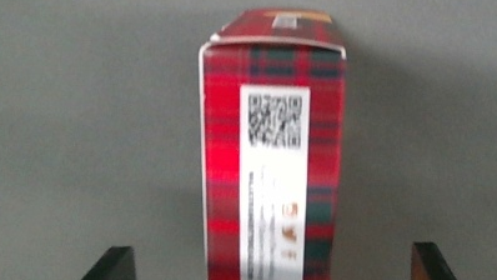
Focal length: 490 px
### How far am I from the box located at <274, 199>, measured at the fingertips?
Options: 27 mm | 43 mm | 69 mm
27 mm

